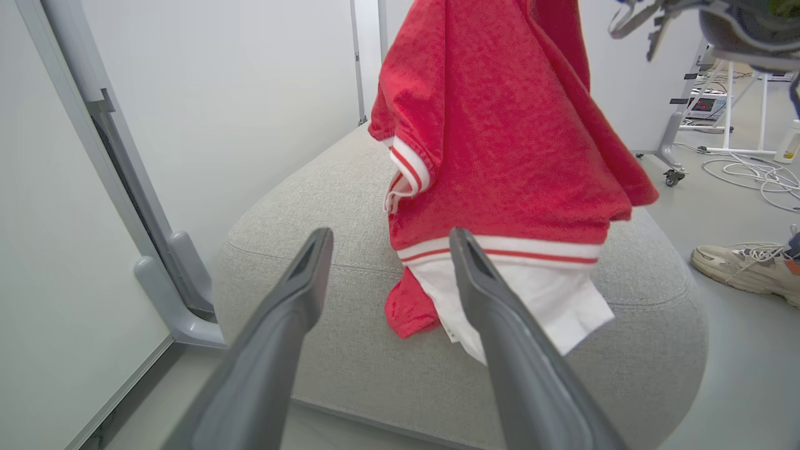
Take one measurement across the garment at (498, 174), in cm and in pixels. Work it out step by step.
Physical size ≈ 15.6 cm
Edge pixels: (389, 185), (636, 162)
Size in the image = √((636 − 389)² + (185 − 162)²) = 248 px
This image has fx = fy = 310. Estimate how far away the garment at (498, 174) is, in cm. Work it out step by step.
Distance = focal length × physical size / size in the image = 310 × 15.6 / 248 = 19.5 cm
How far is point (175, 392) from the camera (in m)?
0.546
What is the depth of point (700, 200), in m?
1.116
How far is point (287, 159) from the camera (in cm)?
90.6
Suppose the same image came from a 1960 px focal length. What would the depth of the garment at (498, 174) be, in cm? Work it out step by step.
Distance = focal length × physical size / size in the image = 1960 × 15.6 / 248 = 123.3 cm
